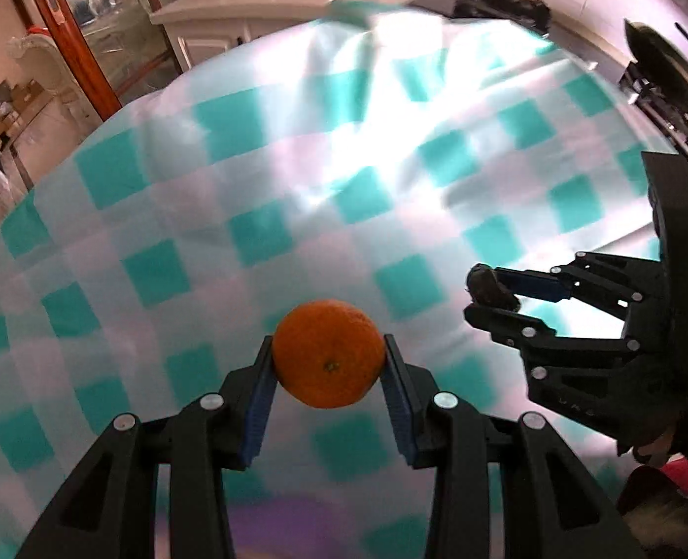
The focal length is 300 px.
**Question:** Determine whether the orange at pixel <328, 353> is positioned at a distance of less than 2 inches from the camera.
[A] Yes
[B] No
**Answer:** B

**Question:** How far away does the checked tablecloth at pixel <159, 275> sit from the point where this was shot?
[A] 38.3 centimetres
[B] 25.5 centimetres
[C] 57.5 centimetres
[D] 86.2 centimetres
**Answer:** B

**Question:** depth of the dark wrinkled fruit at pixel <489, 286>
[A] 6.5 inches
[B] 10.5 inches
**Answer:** A

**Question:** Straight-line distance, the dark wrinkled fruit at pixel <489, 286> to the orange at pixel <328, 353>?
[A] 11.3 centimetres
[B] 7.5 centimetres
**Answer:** A

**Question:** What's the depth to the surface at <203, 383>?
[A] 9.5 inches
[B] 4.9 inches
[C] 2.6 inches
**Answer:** A

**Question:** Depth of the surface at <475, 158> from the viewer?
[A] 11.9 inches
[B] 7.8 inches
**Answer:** A

